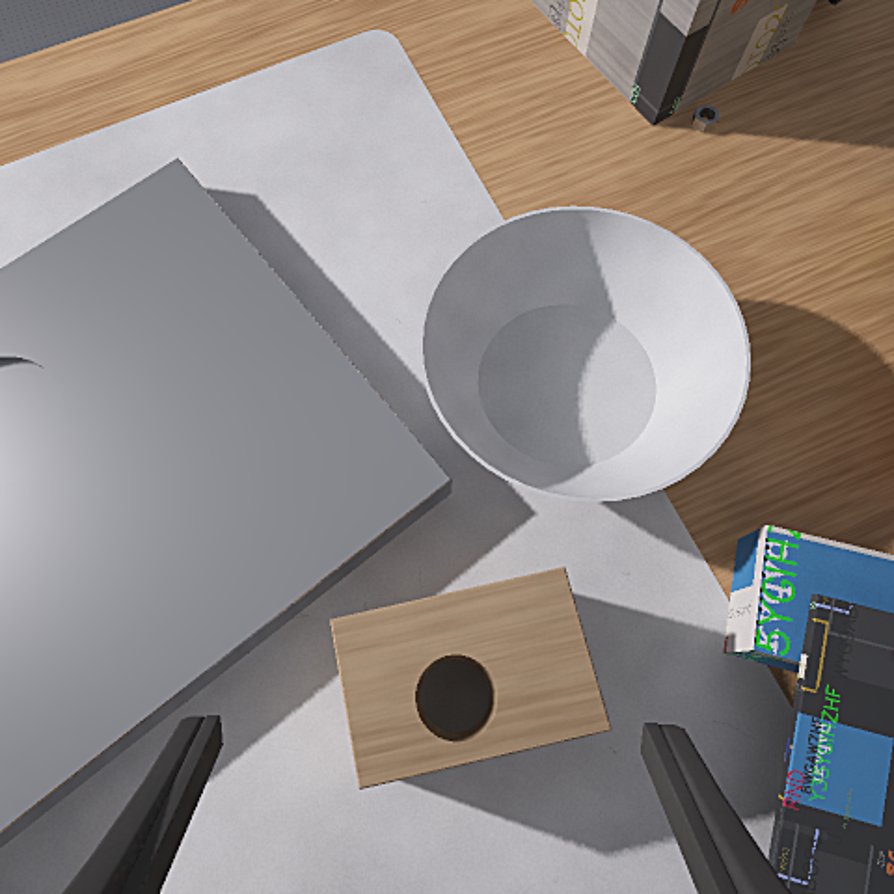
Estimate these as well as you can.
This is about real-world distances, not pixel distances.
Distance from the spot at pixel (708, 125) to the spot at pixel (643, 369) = 12.2 centimeters
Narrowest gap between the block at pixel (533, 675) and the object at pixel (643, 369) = 2.0 centimeters
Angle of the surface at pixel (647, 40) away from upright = 0 deg
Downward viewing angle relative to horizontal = 71 deg
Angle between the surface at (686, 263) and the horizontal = 68 deg
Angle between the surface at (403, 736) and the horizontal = 0 deg
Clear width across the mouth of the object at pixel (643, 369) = 10.3 centimeters
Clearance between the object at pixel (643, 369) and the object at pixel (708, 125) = 9.0 centimeters
